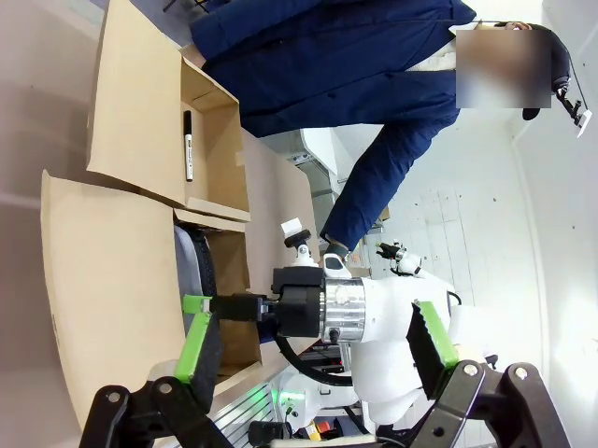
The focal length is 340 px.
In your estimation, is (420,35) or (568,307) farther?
(568,307)

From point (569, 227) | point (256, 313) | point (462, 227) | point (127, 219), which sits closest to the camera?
point (127, 219)

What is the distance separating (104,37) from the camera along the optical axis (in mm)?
249

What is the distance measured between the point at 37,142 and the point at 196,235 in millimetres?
235

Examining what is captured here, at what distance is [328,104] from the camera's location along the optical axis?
77.2cm

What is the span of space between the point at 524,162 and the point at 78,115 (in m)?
3.524

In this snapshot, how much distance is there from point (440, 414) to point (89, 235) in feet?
0.910

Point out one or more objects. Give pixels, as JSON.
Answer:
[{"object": "black marker pen", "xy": [188, 144]}]

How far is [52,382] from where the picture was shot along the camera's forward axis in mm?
263

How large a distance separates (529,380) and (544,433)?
0.022 meters

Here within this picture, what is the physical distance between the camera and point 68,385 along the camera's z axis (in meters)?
0.186

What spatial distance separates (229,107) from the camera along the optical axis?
607mm

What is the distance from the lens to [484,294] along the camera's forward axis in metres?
2.903

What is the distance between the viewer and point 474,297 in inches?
115.74

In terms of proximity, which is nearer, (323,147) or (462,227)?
(323,147)

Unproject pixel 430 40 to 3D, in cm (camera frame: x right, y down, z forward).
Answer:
(28.1, -40.4, 61.2)

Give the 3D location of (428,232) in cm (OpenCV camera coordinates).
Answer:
(128.2, 3.9, 319.9)

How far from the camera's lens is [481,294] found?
2.912 m
